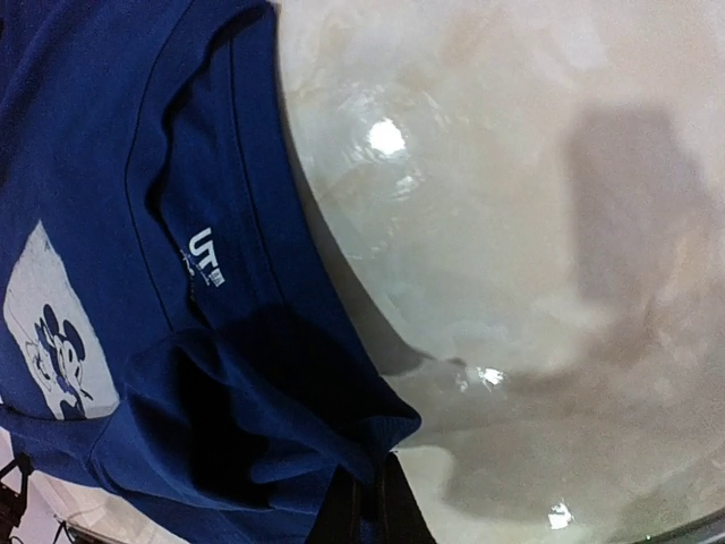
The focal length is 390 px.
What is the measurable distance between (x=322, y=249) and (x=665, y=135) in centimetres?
11.1

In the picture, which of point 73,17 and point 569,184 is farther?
point 73,17

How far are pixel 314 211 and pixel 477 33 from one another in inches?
2.91

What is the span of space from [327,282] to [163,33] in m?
0.123

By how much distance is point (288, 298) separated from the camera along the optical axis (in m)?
0.131

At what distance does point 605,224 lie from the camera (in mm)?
93

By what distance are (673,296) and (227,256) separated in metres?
0.152

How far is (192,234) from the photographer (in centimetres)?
14.2

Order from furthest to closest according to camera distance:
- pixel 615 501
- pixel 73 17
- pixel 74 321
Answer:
pixel 74 321
pixel 73 17
pixel 615 501

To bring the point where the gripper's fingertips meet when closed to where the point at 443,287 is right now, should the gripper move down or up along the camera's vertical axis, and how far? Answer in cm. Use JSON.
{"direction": "up", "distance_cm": 4.8}

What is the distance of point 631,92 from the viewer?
0.081 meters

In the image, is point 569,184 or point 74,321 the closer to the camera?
point 569,184

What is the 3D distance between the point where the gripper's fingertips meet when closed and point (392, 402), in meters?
0.035

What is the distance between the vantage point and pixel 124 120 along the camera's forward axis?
14.2cm

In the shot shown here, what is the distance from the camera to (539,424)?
0.378 ft

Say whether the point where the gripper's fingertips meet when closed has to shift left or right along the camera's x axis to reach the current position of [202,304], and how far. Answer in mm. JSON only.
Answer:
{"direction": "left", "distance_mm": 67}

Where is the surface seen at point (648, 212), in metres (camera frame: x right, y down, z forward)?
(0.080, -0.016, 0.088)

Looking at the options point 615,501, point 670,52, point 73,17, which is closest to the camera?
point 670,52

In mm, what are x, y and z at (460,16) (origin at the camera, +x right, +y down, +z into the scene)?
(27, -72, 91)

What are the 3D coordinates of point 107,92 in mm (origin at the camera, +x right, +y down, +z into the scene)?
(-124, -86, 144)

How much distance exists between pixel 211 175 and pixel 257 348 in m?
0.067

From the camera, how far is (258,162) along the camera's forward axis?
4.84 inches

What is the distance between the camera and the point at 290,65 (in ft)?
0.364

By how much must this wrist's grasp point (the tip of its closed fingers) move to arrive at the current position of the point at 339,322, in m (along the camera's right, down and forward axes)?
(-0.010, -0.036, 0.033)

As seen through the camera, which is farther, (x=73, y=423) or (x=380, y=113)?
(x=73, y=423)

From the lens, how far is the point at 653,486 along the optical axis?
10.5 cm

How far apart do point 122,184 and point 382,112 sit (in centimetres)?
12.4
